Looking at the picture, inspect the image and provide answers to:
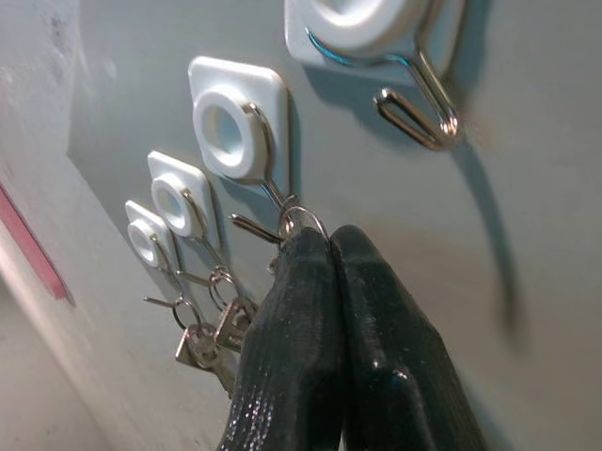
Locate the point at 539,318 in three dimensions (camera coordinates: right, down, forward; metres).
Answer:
(0.052, 0.022, 0.083)

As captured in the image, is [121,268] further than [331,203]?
Yes

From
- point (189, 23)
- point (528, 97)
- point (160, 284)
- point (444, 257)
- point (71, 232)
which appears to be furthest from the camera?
point (71, 232)

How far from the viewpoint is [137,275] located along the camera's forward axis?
286 mm

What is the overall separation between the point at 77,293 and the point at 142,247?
1.177ft

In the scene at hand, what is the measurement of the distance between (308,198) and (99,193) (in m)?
0.197

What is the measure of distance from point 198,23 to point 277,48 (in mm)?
33

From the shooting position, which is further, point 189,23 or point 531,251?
point 189,23

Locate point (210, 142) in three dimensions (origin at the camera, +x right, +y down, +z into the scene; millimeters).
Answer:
(-30, -25, 126)

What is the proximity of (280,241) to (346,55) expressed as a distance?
2.62 inches

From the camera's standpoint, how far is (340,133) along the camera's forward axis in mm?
96

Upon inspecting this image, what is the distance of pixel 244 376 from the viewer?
5.9 centimetres

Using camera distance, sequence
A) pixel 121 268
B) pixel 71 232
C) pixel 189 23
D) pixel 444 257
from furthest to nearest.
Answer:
pixel 71 232 → pixel 121 268 → pixel 189 23 → pixel 444 257

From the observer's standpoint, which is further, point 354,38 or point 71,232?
point 71,232

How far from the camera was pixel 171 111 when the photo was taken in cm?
14.8

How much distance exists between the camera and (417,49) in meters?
0.071

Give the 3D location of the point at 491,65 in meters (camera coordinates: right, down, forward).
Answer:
(0.034, -0.027, 0.068)

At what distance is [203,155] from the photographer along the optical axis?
0.136 metres

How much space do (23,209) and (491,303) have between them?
0.580 metres

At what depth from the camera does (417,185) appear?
0.087 metres

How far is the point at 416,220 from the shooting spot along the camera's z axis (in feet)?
0.301

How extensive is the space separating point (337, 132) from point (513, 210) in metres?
0.044

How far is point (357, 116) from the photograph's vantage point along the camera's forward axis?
0.090 meters
